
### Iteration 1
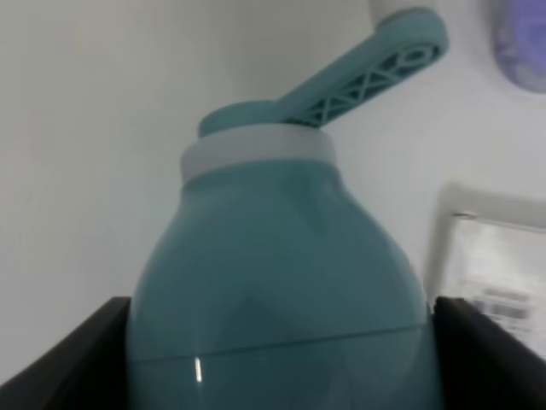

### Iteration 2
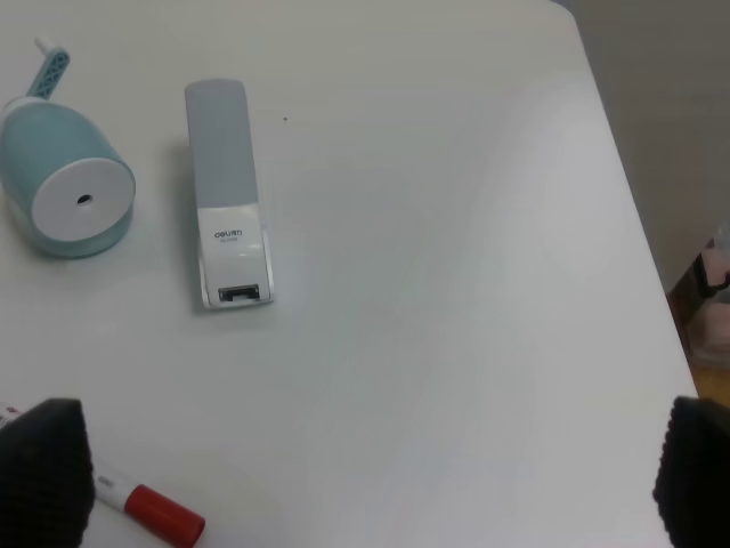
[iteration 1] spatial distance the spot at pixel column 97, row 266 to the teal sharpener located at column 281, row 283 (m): 0.259
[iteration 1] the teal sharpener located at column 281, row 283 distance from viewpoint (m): 0.086
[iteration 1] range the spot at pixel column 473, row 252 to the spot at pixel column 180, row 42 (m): 0.210
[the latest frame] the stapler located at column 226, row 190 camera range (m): 0.401
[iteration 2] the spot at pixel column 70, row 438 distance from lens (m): 0.110
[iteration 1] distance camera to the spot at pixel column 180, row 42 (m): 0.312
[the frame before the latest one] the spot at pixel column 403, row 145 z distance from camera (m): 0.308
